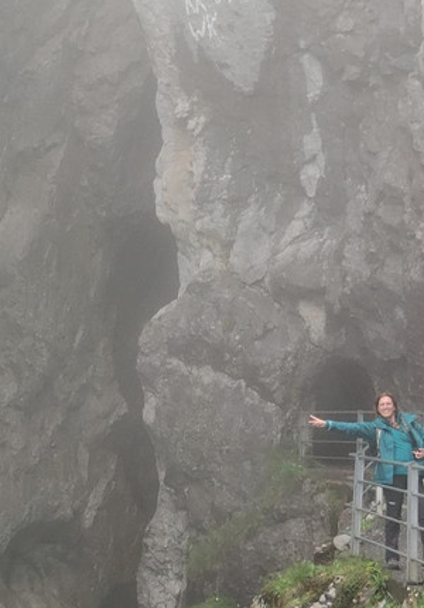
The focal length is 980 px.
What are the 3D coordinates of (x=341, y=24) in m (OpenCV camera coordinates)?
(2.62, -5.67, 20.12)

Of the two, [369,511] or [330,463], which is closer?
[369,511]

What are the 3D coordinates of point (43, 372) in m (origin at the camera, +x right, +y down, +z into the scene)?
(-3.73, 1.52, 21.41)

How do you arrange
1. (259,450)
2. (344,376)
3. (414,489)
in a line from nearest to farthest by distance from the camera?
1. (414,489)
2. (259,450)
3. (344,376)

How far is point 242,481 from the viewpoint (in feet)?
63.3

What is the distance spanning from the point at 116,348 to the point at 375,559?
14.6 meters

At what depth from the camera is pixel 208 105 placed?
21.4 m

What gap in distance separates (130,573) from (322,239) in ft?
28.7

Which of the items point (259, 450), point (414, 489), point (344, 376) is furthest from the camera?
point (344, 376)

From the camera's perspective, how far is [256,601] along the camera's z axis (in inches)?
397

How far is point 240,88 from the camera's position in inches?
832

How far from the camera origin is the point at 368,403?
22485 mm

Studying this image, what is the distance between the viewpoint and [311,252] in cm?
2025

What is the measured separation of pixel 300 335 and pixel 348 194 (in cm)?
308

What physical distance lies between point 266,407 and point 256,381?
0.58 m

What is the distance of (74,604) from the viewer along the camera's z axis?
2069 cm

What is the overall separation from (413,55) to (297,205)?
3798mm

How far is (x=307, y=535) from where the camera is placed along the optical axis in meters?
17.2

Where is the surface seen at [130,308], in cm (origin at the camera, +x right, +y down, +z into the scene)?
(-202, 12, 2413)

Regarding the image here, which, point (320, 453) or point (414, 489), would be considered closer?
point (414, 489)

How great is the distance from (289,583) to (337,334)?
10.9 m

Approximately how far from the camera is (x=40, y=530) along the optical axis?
68.9 ft
